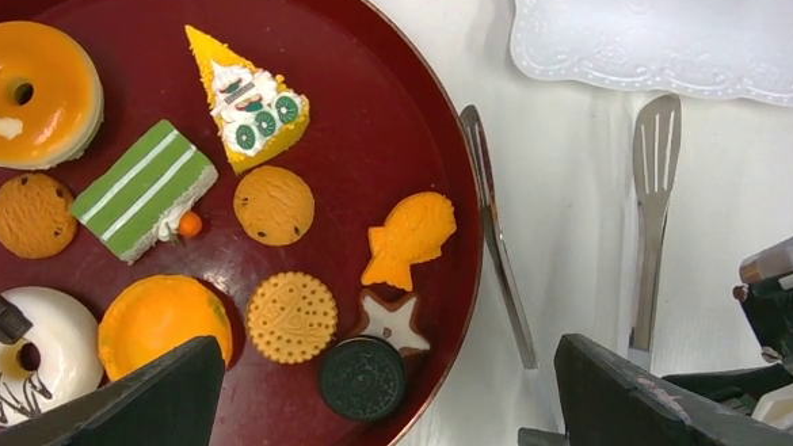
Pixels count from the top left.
**Question:** Sorting detections by x descending, would the orange donut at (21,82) come before or after an object sitting exactly at the image centre?
**Answer:** After

**Question:** Pulling the orange donut to centre it in the picture: is the leading edge its left or right side?
**Answer:** Right

**Question:** Turn the image a quarter turn anticlockwise: which of the orange fish-shaped sweet or the orange donut is then nearer the right-hand edge?
**Answer:** The orange fish-shaped sweet

**Question:** When swapping the orange fish-shaped sweet and the green striped cake, which object travels toward the left of the frame: the green striped cake or the orange fish-shaped sweet?
**Answer:** The orange fish-shaped sweet

**Question:** If I draw an arrow from the green striped cake to the gripper, does it point left or right?
**Answer:** Right

